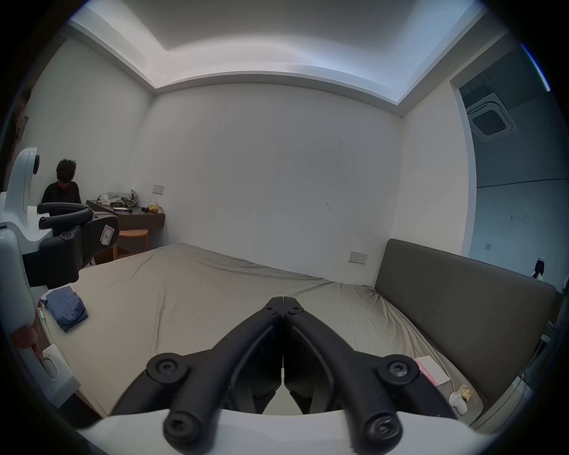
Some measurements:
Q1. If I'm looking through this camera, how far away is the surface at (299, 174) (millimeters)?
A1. Its depth is about 1430 millimeters.

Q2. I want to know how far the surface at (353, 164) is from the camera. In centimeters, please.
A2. That's 139.5 centimeters.

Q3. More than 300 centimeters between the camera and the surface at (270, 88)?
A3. no

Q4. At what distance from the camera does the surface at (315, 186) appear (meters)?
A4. The depth is 1.429 meters.

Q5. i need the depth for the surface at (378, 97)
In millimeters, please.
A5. The depth is 1194 millimeters.

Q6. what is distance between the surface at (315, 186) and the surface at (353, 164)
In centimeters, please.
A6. Around 41.9 centimeters.

